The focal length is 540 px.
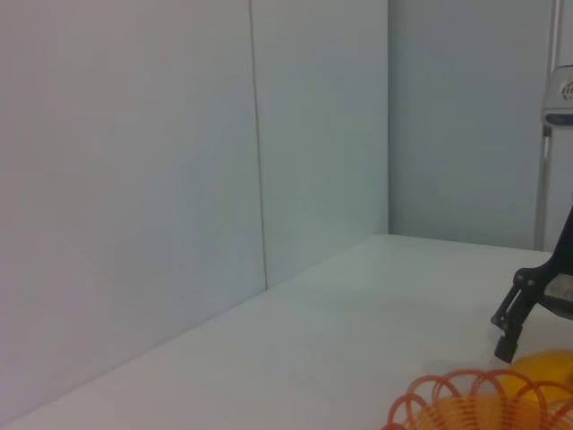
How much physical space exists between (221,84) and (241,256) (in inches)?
7.89

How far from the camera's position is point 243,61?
1.989 ft

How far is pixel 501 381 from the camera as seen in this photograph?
15.41 inches

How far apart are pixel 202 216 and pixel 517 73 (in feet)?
1.76

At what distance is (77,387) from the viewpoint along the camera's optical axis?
0.48 metres

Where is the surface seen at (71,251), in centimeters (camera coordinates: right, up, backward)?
(-17.5, -2.8, -45.9)

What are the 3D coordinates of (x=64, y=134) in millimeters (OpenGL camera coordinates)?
(-173, 67, -441)

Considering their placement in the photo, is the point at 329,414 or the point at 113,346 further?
the point at 113,346

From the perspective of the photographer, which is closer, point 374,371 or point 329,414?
point 329,414

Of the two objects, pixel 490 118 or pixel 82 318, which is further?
pixel 490 118

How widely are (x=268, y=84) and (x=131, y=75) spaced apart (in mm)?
203

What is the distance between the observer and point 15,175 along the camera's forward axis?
413mm

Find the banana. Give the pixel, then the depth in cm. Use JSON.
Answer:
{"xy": [548, 367], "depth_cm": 45.2}

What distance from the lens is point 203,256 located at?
59.4 cm

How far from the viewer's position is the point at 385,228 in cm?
98.1

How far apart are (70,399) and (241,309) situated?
0.736 ft

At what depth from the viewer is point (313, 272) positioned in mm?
765

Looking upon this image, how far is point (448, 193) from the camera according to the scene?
3.015 feet
